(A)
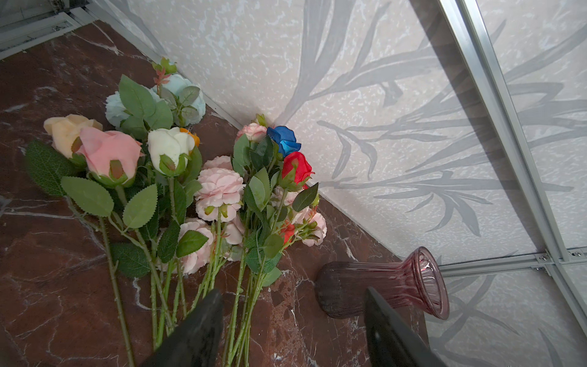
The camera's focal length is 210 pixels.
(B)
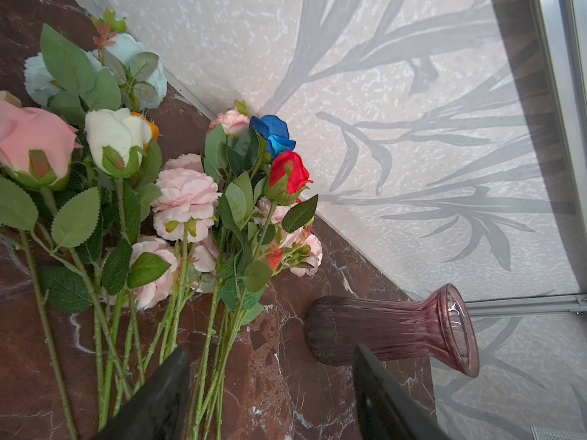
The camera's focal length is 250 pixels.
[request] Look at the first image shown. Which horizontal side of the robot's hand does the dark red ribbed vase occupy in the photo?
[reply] Right
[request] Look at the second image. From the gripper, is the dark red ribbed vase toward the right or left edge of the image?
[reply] Right
